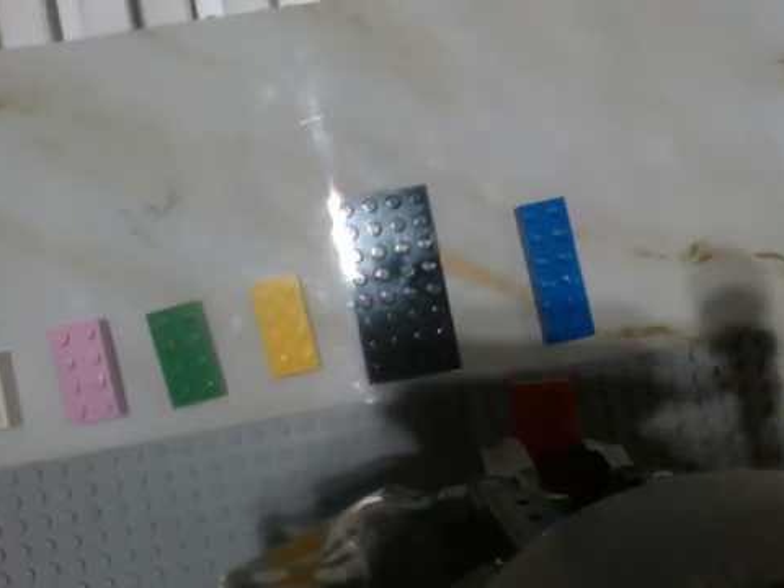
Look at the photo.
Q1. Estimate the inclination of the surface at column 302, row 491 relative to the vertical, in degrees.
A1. 90

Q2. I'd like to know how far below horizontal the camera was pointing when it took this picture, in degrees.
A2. 88

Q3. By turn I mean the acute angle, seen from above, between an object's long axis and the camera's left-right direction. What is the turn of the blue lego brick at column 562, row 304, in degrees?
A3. 76

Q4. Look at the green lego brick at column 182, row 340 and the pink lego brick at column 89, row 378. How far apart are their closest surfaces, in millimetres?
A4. 12

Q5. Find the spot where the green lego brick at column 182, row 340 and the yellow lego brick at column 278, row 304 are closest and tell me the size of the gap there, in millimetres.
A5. 15

